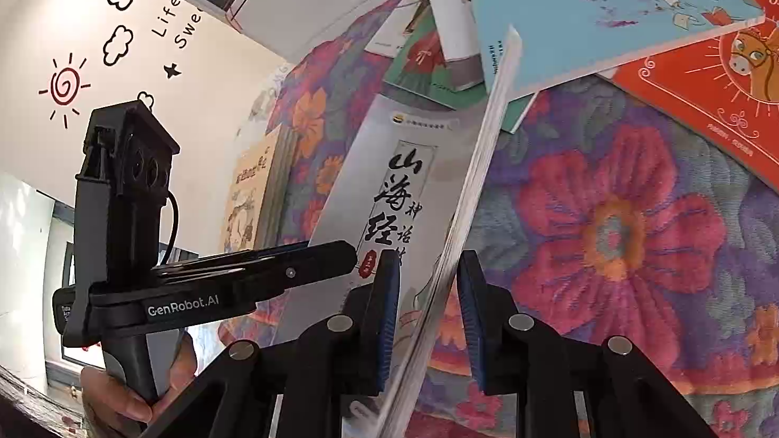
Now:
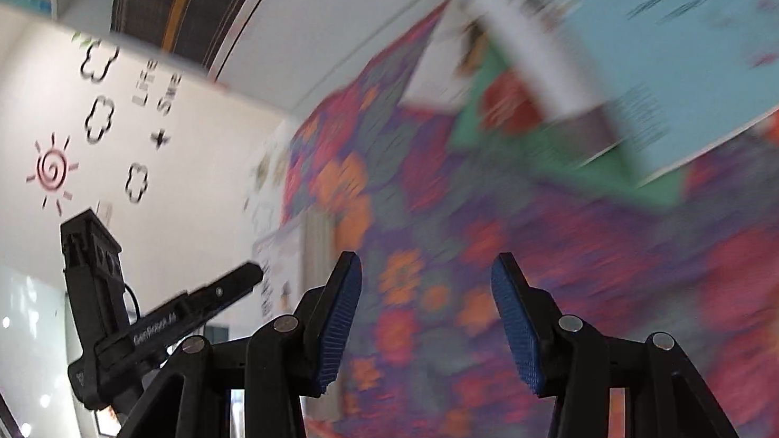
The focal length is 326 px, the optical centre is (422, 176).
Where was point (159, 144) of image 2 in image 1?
[169, 76]
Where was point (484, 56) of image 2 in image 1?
[424, 20]
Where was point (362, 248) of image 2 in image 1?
[310, 156]
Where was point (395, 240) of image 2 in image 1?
[332, 149]
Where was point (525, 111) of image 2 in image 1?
[437, 57]
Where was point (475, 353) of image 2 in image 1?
hidden
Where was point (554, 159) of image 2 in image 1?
[441, 90]
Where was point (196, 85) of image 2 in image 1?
[213, 25]
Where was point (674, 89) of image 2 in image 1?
[533, 41]
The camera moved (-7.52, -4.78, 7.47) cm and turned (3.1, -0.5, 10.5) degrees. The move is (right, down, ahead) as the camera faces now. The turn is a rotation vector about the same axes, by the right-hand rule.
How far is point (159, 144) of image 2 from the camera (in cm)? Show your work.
Same point in image 1: (169, 76)
Lens distortion: too large to triangulate
Depth ≈ 123.1 cm
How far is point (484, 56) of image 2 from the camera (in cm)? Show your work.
Same point in image 1: (424, 20)
Lens distortion: too large to triangulate
Depth ≈ 25.0 cm
